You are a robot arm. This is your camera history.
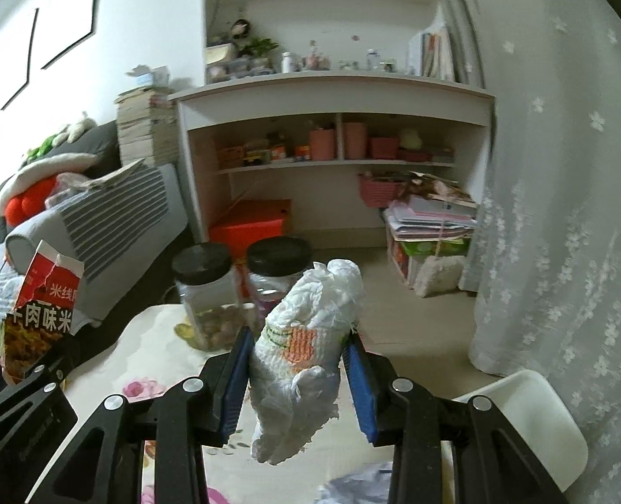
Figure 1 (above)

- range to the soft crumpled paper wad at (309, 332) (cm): 9.5
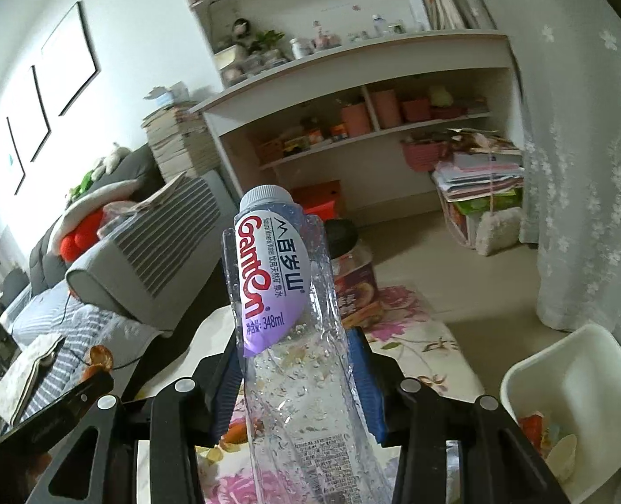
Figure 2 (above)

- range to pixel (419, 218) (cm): 116.8
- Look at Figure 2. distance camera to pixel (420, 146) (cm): 93.5
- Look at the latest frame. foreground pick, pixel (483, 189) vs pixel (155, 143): pixel (483, 189)
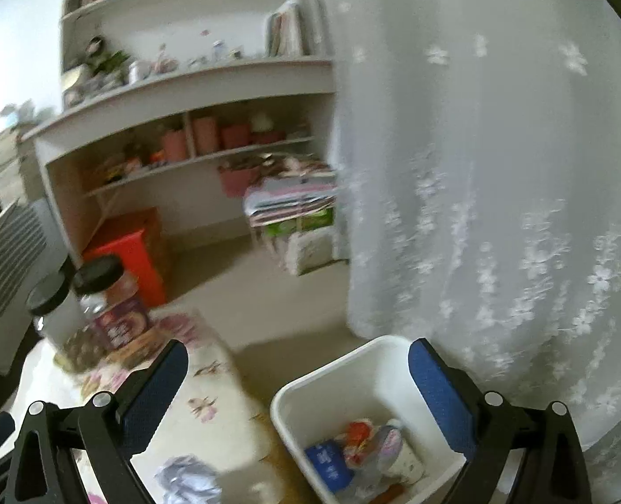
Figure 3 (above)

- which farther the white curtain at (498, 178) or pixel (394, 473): pixel (394, 473)
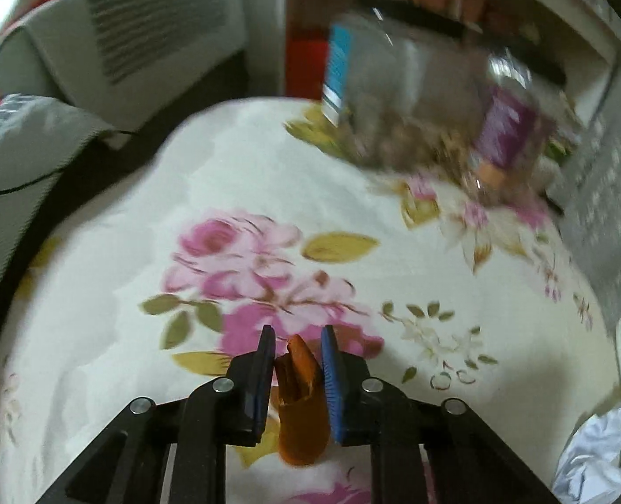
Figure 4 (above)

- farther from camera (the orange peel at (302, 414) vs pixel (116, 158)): pixel (116, 158)
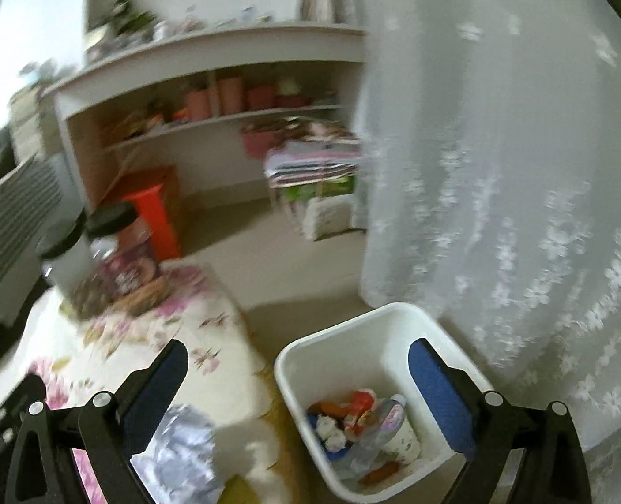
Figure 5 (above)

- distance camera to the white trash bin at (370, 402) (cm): 43.1
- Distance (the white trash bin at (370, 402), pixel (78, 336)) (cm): 52.9
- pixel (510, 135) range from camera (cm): 26.2
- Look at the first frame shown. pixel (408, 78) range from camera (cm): 59.1
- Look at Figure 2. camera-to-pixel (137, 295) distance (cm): 60.2
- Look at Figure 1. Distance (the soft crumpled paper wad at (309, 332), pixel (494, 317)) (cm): 62.1
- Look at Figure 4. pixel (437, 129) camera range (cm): 23.6
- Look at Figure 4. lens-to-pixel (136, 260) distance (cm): 17.0
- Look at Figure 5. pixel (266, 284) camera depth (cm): 81.6
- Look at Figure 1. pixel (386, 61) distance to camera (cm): 88.5
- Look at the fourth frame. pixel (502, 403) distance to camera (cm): 12.3
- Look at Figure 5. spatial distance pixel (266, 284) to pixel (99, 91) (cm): 80.0
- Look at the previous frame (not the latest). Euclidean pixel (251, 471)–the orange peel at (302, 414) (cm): 5.0
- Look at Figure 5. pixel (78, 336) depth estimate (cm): 31.2
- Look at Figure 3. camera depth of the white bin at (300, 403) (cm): 33.3
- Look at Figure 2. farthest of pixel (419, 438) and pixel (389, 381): pixel (389, 381)
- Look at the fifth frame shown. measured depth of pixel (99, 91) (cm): 49.0
